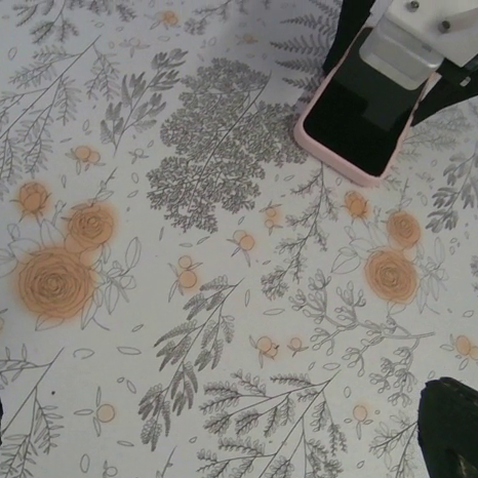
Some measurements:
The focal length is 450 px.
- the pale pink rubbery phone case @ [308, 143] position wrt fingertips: Right by 7.4 cm, up by 0.2 cm, forward by 25.4 cm
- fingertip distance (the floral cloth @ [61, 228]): 19.7 cm
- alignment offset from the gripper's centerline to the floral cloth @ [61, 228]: Left by 8.8 cm, down by 3.2 cm
